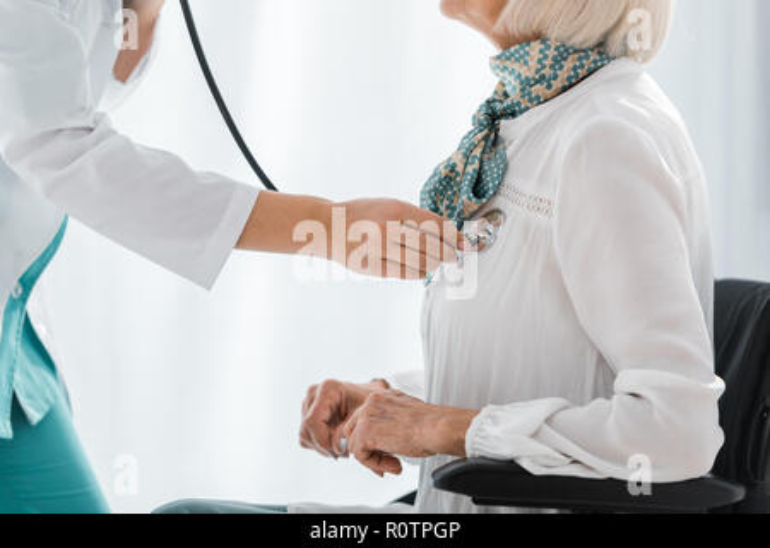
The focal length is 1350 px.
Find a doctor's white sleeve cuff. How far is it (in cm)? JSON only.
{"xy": [225, 237], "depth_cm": 138.5}
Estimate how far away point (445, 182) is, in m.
1.46
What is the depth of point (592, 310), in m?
1.28
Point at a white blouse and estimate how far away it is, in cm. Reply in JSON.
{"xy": [586, 300], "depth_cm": 128.3}
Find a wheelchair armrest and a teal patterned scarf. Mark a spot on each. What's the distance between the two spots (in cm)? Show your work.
Wheelchair armrest: at (577, 490), depth ≈ 124.6 cm
Teal patterned scarf: at (507, 103), depth ≈ 144.9 cm
Difference in the image plane ≈ 38.4 cm
Depth difference = 144.9 − 124.6 = 20.3 cm
Total distance = √(difference in the image plane² + depth difference²) = √(38.4² + 20.3²) = 43.4 cm
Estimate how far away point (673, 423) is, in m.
1.23
